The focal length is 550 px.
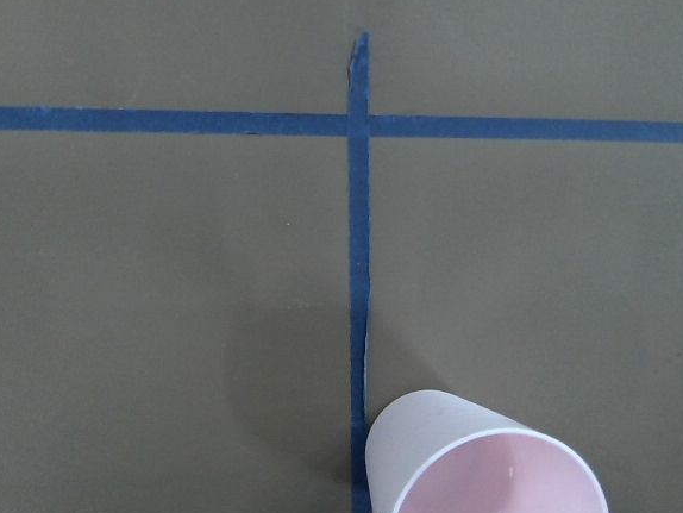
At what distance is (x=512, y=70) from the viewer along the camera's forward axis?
264 mm

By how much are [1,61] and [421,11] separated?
185 mm

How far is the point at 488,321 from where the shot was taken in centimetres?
26.7

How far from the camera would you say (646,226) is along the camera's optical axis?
10.89 inches

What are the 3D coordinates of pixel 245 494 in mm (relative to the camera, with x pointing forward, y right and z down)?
(253, -44, 109)

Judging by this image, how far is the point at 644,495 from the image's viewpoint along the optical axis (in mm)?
281

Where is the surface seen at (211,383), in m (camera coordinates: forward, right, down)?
(0.249, -0.059, 0.057)

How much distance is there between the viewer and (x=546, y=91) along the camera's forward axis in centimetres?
26.6

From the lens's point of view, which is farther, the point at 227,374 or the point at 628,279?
the point at 628,279

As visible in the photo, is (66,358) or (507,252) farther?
(507,252)

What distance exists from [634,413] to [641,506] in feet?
0.158

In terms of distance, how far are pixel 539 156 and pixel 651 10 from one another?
0.306ft

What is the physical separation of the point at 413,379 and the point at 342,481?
5.8cm

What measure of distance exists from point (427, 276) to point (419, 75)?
0.307ft

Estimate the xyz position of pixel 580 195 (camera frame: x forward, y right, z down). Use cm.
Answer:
(27.1, 11.6, -3.0)

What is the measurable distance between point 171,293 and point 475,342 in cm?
14.3

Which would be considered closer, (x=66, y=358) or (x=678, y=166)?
(x=66, y=358)

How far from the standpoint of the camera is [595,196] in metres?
0.272

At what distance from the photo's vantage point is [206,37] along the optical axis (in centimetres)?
24.3

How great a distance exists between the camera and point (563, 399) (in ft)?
0.897

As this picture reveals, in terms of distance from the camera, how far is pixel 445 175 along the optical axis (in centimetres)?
26.1
